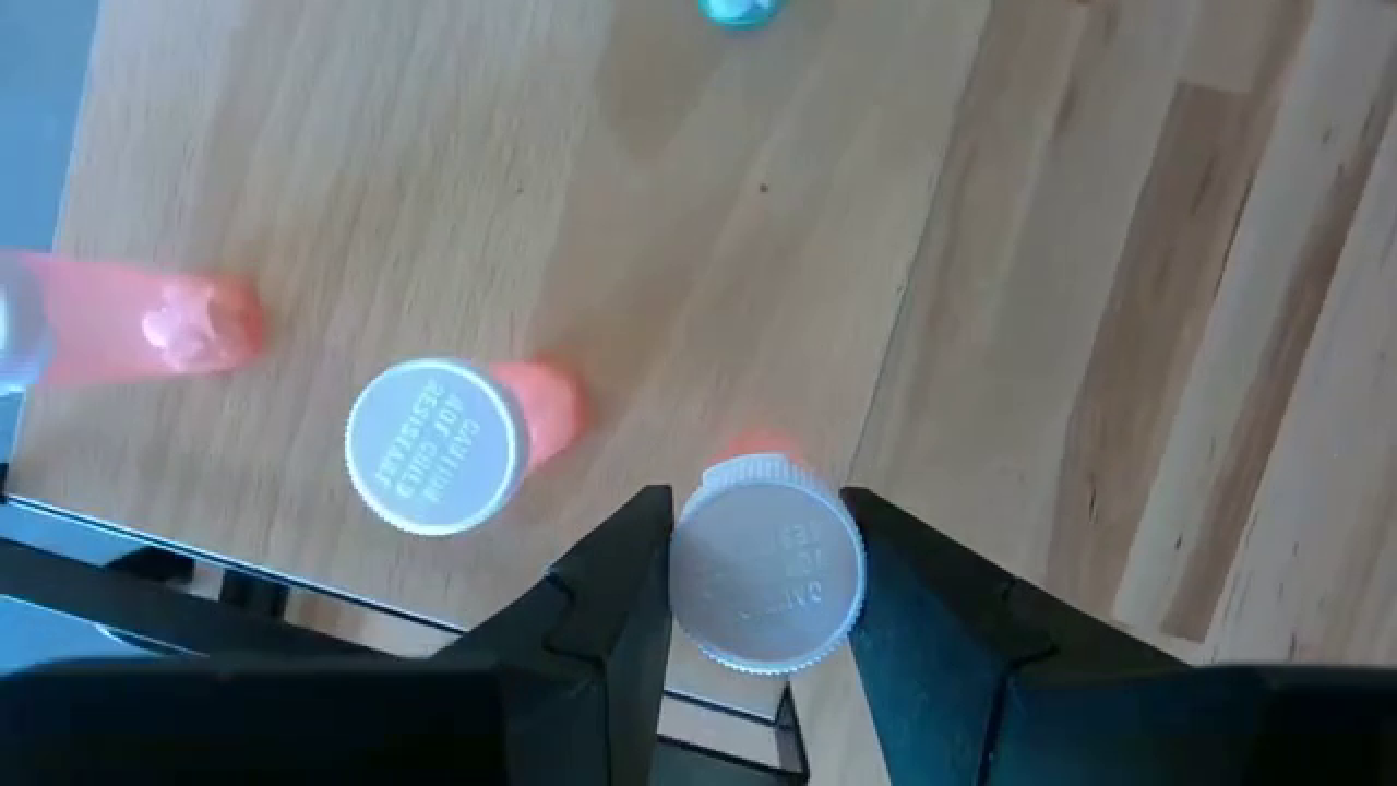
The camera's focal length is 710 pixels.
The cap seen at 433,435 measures 0.027 meters across.
